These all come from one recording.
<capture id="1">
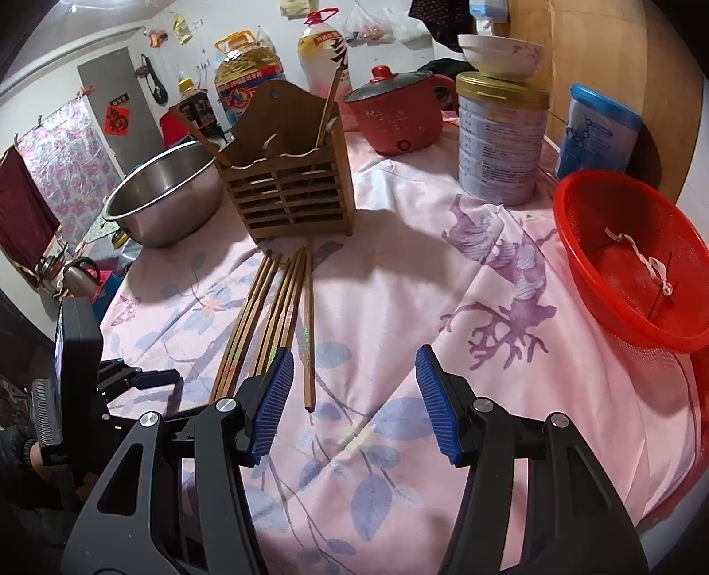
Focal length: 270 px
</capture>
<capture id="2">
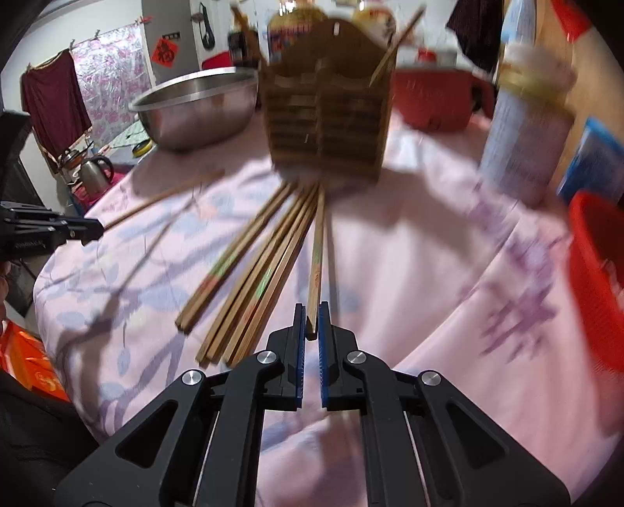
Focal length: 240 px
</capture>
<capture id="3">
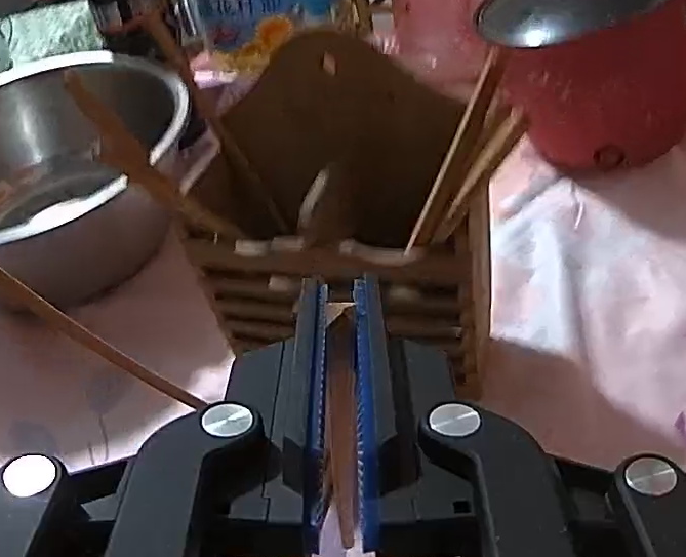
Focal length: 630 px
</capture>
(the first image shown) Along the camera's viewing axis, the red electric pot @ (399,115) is 378 mm out.
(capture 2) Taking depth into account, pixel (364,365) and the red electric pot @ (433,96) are 421 mm apart.
